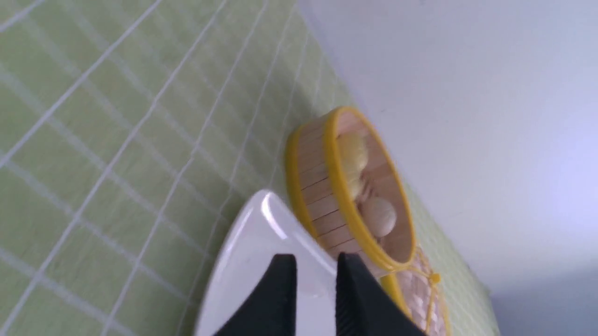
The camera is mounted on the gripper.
- distance from camera to the spot at pixel (25,261), in cm? A rough figure will do. Digits only.
= 23
- Depth estimate for the spot at pixel (493,223), please. Report lengths in cm. A rough figure will do. Digits only.
= 104
- Any idea how far the spot at pixel (411,115) is from the spot at pixel (43,182), in cm? A rough figure will do. Digits only.
= 74
- the depth at the spot at pixel (411,115), in cm? A rough figure will do. Digits only.
= 87
- How far does the camera sit from the spot at pixel (567,273), in cm? A rough figure will do. Digits only.
= 114
- Please give distance of the spot at pixel (567,273) from the spot at pixel (25,261). Report lengths in cm. A rough figure will do. Digits only.
= 127
